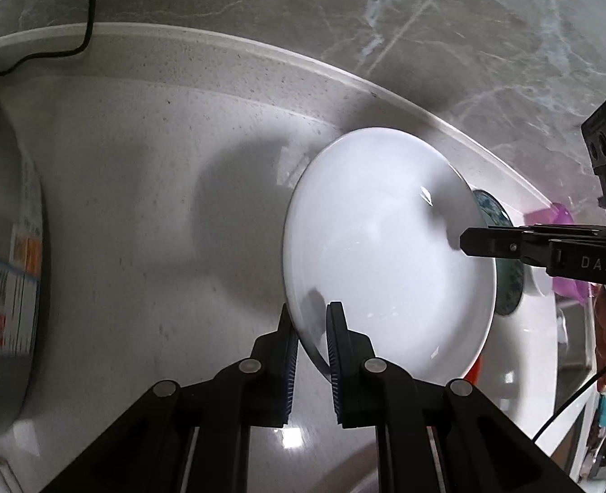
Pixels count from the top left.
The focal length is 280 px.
closest to cam between the surface at <415, 96> and the surface at <312, 469>? Answer: the surface at <312, 469>
What's the distance to the surface at <121, 276> from the camera position in cm? Answer: 19.8 centimeters
Now determine: the surface at <464, 315> or the surface at <551, 342>, which is farther from the camera? Answer: the surface at <551, 342>
Camera-to-surface at <261, 461> range in cm? Answer: 19.0 centimeters
i need the depth for the surface at <203, 288>
Report lengths in cm. Answer: 22.5 centimeters
